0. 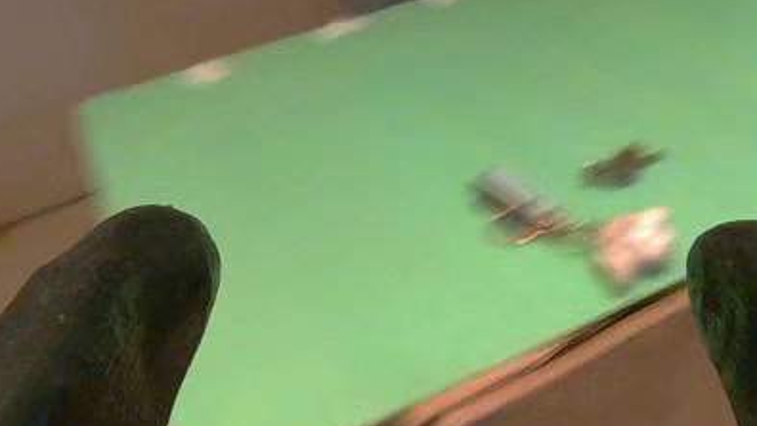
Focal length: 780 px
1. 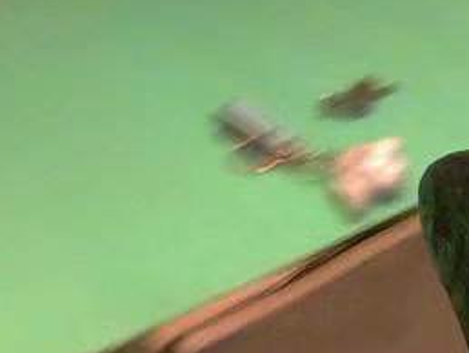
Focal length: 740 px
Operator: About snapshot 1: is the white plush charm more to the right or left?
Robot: right
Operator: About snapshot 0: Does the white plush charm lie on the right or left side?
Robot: right
